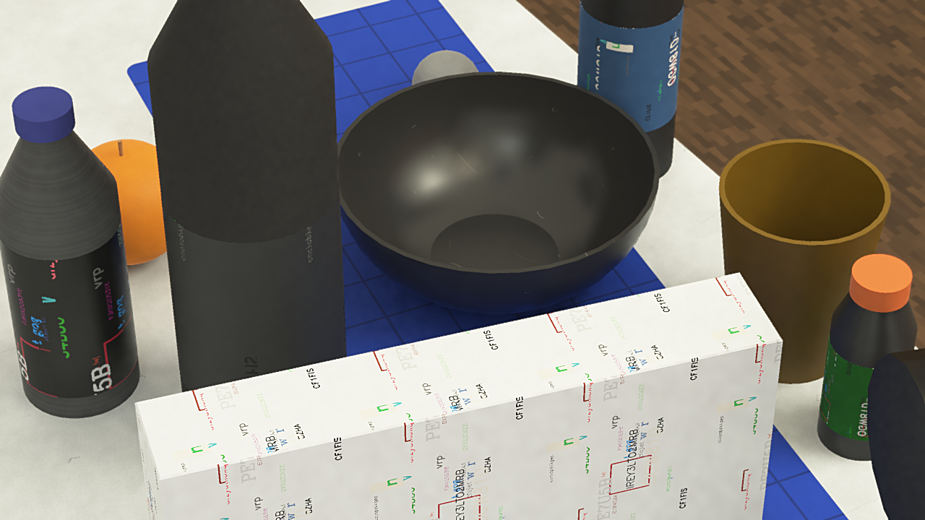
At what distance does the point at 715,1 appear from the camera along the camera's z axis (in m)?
2.985

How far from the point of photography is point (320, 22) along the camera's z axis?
154.3cm

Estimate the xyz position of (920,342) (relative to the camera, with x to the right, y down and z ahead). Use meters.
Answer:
(0.486, 0.088, 2.488)

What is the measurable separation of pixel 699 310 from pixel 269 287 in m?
0.224

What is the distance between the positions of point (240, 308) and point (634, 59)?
12.53 inches

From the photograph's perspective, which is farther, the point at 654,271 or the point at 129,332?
the point at 654,271

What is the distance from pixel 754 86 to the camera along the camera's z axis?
2.843 meters

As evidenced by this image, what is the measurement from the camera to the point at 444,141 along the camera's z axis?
139.1cm

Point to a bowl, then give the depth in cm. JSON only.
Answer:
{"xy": [496, 189], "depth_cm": 139.3}

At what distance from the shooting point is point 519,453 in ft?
3.363

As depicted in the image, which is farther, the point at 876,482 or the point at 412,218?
the point at 412,218

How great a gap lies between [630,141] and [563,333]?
0.335 m

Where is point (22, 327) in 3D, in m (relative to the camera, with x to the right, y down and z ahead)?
(-0.230, 0.035, 1.226)

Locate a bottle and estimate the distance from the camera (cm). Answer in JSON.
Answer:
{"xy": [858, 346], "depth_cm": 118.4}

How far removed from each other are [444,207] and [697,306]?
358 millimetres

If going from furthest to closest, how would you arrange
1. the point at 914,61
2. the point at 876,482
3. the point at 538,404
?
the point at 914,61 → the point at 876,482 → the point at 538,404

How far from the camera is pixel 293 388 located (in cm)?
100.8

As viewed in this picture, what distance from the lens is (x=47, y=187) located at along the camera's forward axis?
1.169 meters

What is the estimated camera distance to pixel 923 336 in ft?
8.186
